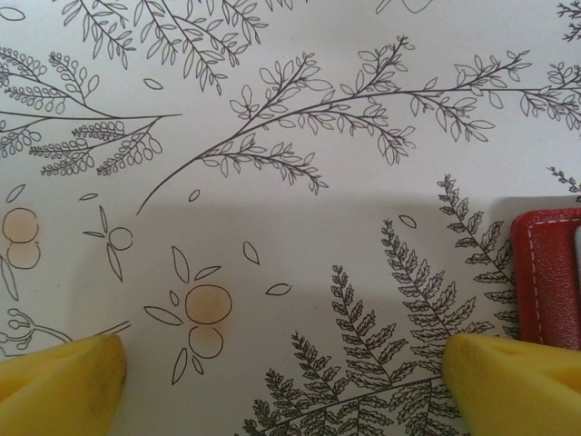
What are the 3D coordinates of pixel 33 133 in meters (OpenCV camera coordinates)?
(-0.074, -0.024, 0.100)

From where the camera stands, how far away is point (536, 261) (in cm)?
8.5

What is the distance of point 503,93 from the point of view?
0.312 feet

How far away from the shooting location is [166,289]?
9.6cm

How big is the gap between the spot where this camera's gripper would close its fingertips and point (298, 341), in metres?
0.002

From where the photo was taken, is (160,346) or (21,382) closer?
(21,382)

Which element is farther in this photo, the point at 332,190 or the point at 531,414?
the point at 332,190

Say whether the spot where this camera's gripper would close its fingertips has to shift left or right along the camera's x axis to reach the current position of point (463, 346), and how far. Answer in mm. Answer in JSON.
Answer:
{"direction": "right", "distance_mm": 41}

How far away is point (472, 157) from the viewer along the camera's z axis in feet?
0.310

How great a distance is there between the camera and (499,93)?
0.095m

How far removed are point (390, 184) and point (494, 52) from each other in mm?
46

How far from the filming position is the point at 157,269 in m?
0.097

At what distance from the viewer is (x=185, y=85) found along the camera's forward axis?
0.099m

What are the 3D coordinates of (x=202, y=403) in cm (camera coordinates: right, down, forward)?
(-2.4, 5.0, 9.5)

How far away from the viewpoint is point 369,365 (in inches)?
3.67

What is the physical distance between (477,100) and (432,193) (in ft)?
0.093

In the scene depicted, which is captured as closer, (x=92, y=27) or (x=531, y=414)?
(x=531, y=414)

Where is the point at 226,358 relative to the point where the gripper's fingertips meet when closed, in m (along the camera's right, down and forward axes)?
(-0.020, 0.003, 0.001)

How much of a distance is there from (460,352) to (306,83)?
0.268 ft

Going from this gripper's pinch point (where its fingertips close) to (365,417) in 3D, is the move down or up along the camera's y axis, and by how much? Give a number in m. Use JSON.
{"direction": "down", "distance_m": 0.018}

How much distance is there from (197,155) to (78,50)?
4.7 centimetres

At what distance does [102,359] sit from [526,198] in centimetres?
11.2

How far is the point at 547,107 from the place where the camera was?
0.094 metres

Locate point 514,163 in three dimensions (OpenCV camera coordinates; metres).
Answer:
(0.059, -0.015, 0.094)

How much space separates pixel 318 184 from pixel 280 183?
0.41 inches
